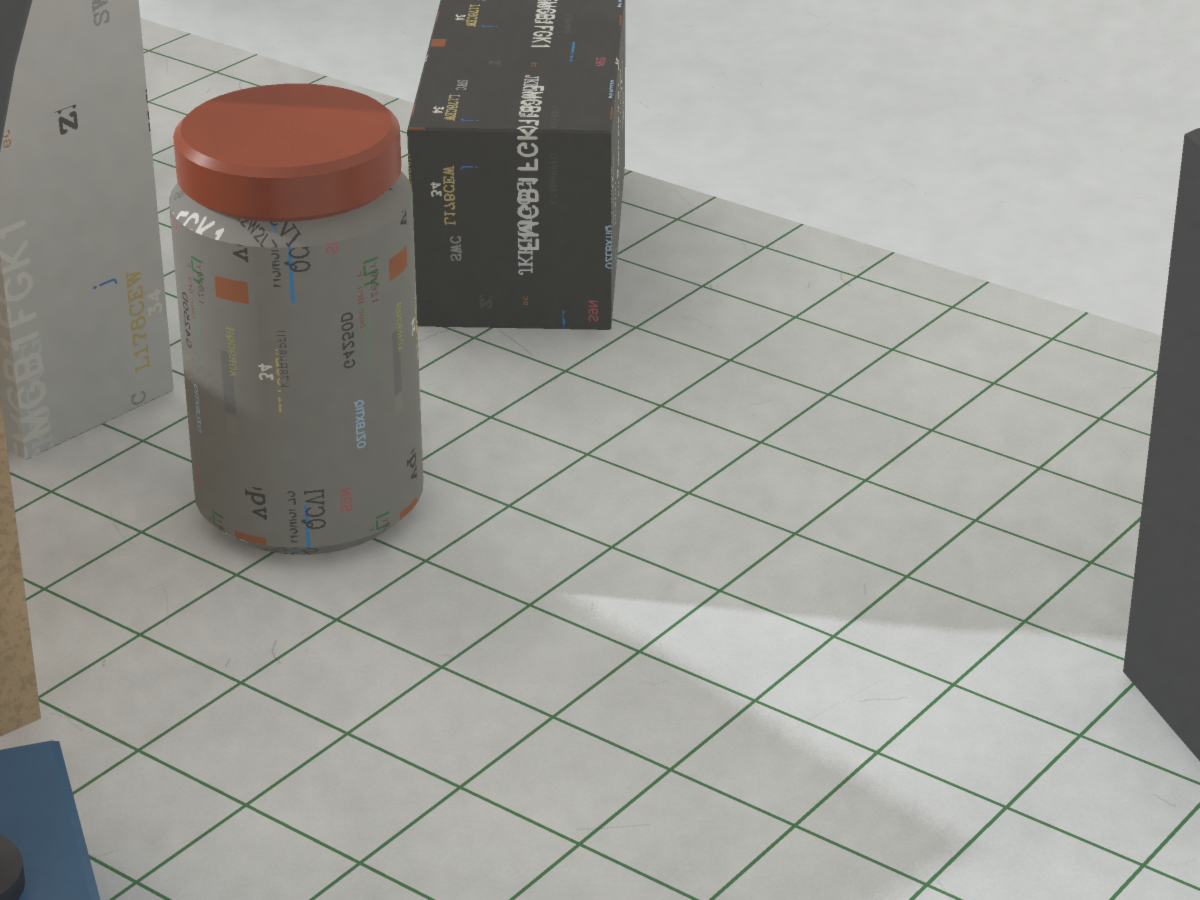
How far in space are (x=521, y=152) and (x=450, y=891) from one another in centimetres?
28.1

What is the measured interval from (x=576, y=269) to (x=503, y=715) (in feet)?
0.68

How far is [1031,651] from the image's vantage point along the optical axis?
0.70 m

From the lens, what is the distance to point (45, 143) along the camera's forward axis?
0.75m

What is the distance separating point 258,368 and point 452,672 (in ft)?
0.31

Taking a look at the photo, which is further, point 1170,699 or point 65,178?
point 65,178

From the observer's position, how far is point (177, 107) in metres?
1.01

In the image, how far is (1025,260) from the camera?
2666mm

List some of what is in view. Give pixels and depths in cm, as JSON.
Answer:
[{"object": "box", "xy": [519, 164], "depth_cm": 83.0}]

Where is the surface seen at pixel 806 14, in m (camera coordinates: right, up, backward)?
(0.243, 0.512, -3.233)

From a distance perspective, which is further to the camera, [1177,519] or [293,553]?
[293,553]

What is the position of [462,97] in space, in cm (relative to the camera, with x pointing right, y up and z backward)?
(-4.2, 10.9, -84.6)

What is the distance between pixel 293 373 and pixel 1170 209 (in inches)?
85.38

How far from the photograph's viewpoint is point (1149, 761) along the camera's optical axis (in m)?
0.66

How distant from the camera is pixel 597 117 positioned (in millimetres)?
833

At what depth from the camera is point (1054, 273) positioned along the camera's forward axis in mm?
2641

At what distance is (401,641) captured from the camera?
709 millimetres

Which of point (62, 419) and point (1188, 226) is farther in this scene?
point (62, 419)
